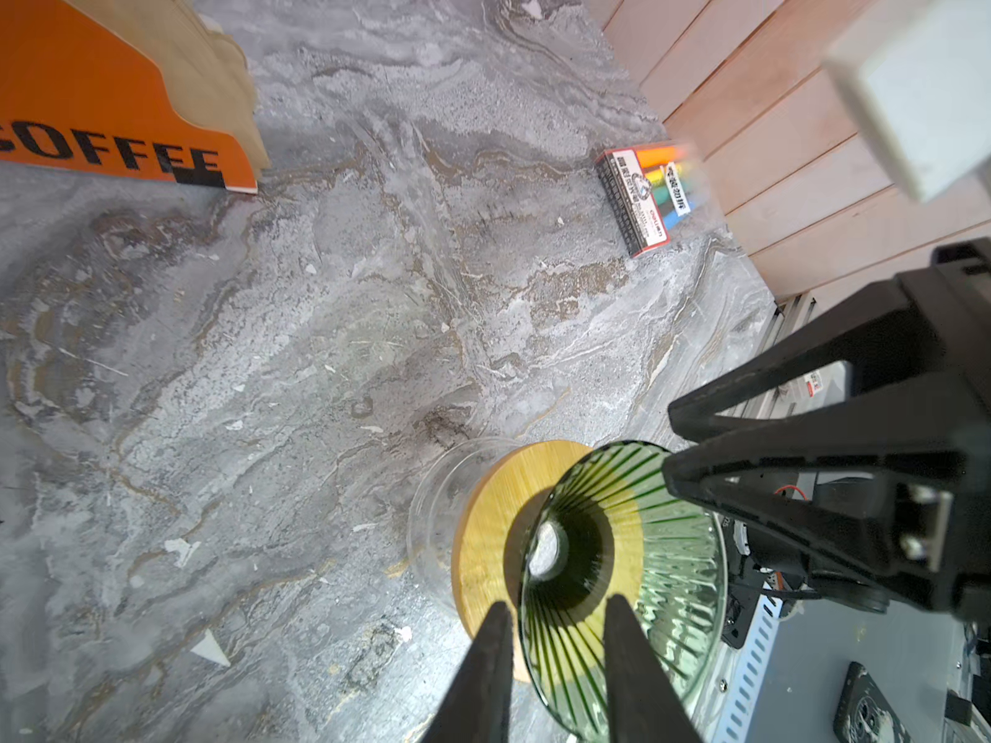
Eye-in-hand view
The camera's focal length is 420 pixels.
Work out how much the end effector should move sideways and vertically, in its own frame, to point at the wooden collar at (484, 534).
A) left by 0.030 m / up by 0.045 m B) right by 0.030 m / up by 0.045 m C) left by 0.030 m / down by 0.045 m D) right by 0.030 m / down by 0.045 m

C

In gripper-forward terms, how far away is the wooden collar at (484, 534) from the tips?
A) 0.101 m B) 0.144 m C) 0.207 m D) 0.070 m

D

